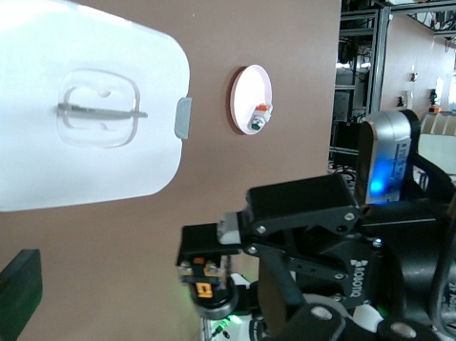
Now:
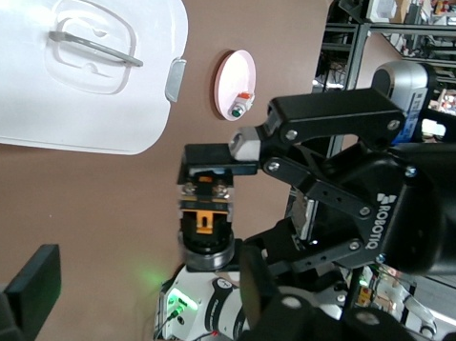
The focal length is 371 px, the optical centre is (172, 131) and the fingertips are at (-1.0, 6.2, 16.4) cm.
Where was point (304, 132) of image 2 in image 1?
[272, 227]
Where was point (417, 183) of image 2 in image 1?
[382, 253]
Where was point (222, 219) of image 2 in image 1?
[217, 287]
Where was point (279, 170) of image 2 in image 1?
[258, 251]
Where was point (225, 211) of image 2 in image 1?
[218, 283]
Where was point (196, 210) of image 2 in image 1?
[195, 282]
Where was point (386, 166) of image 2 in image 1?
[354, 240]
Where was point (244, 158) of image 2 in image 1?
[228, 243]
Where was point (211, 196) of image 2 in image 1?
[204, 273]
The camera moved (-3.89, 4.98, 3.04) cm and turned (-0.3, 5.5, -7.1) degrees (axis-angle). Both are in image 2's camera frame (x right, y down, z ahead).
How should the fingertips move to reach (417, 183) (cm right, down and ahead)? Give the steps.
Match in image 1: (382, 253)
Lens distortion: small
With the camera's turn undone = (382, 253) rotated by (0.3, -5.5, 7.1) degrees = (322, 267)
Shift in x = 322 − 417 = -95 px
Pixels from centre = 322 − 172 = 150 px
Depth = (focal length × move right − pixels from centre × move ahead) ÷ shift = (371 × (-3.89) − 150 × 3.04) ÷ (-95) = (-1443.19 − 456) ÷ (-95) = -1899.19 ÷ (-95) = 20.0 cm
Right of the camera = (x − centre x) × depth ÷ focal length = (417 − 172) × 20.0 ÷ 371 = 13.2 cm
Down from the camera = (y − centre y) × depth ÷ focal length = (183 − 131) × 20.0 ÷ 371 = 2.8 cm
From the fingertips = (right, down, depth) − fingertips = (13.2, 2.8, 20.0) − (-1.0, 6.2, 16.4) = (14.2, -3.4, 3.6) cm
Between the fingers? no
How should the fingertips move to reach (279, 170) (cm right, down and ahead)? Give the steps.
Match in image 1: (258, 251)
Lens distortion: small
With the camera's turn undone = (258, 251) rotated by (0.3, -5.5, 7.1) degrees = (206, 254)
Shift in y = 254 − 170 = 84 px
Pixels from centre = 254 − 131 = 123 px
Depth = (focal length × move down − pixels from centre × move ahead) ÷ shift = (371 × 4.98 − 123 × 3.04) ÷ 84 = (1847.58 − 373.92) ÷ 84 = 1473.66 ÷ 84 = 17.5 cm
Right of the camera = (x − centre x) × depth ÷ focal length = (279 − 172) × 17.5 ÷ 371 = 5.0 cm
Down from the camera = (y − centre y) × depth ÷ focal length = (170 − 131) × 17.5 ÷ 371 = 1.8 cm
From the fingertips = (right, down, depth) − fingertips = (5.0, 1.8, 17.5) − (-1.0, 6.2, 16.4) = (6.0, -4.4, 1.1) cm
Between the fingers? no
